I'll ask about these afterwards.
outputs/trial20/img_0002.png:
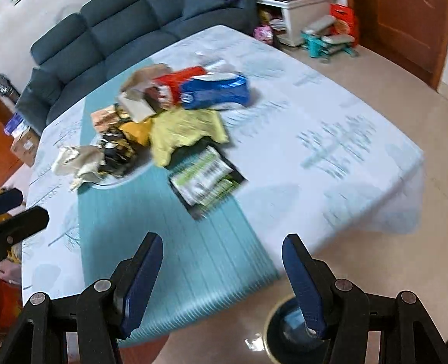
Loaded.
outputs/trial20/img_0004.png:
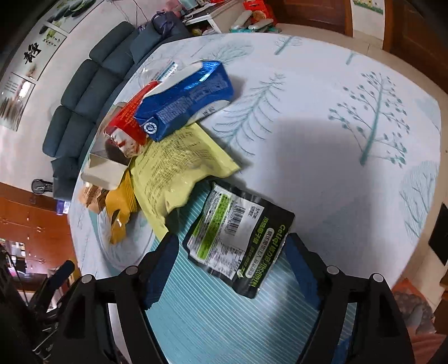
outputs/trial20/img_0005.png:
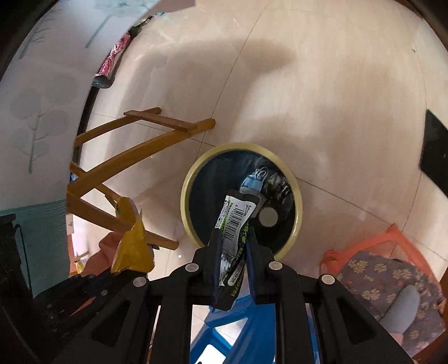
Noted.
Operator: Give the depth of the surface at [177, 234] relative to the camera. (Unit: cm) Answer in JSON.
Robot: {"estimate_cm": 75.5}
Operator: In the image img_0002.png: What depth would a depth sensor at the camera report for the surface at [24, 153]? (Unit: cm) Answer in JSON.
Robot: {"estimate_cm": 172.9}
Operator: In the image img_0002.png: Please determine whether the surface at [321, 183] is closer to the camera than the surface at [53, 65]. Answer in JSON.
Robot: {"estimate": true}
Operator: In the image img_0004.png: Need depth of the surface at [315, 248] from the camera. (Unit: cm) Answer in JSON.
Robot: {"estimate_cm": 11.3}
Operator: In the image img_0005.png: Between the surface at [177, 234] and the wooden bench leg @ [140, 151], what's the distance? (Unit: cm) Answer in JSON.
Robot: {"estimate_cm": 46.6}
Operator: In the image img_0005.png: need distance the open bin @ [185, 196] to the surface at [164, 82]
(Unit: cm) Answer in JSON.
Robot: {"estimate_cm": 74.8}
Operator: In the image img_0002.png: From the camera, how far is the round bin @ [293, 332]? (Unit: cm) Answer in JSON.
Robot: {"estimate_cm": 67.5}
